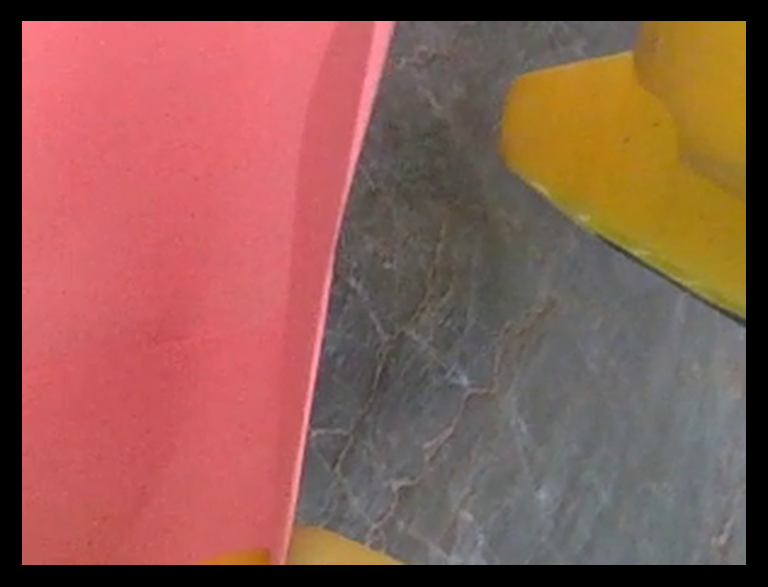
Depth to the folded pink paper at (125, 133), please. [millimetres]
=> roughly 117 mm
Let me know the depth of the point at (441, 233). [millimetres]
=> roughly 170 mm
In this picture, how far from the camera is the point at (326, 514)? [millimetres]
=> roughly 138 mm
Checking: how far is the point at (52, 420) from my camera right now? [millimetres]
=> roughly 104 mm
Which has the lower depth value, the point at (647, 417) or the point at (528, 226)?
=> the point at (528, 226)
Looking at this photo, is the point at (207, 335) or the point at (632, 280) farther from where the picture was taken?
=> the point at (632, 280)
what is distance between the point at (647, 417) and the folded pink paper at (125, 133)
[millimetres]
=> roughly 149 mm
